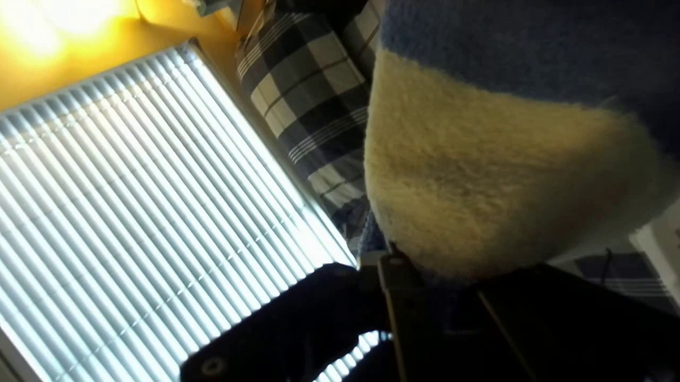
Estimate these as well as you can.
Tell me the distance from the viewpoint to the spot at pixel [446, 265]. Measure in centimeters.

12.2 cm

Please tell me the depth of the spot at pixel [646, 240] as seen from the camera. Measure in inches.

20.0 in

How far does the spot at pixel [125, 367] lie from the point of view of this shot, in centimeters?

146.5 cm

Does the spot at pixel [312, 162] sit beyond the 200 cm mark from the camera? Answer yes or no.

No

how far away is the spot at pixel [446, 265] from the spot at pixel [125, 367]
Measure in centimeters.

170.9 cm

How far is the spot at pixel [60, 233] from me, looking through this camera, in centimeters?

145.8 cm

